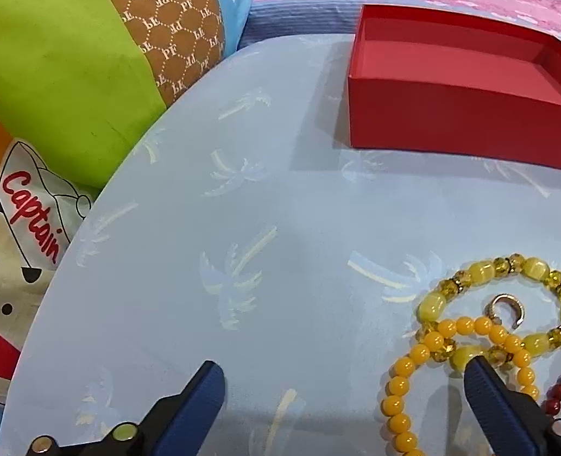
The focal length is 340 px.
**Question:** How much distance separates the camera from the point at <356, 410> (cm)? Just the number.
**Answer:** 10.5

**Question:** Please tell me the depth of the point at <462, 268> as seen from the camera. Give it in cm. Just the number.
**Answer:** 13.4

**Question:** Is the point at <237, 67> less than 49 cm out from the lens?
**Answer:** Yep

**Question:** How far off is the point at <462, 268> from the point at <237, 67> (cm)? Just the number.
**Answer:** 30.5

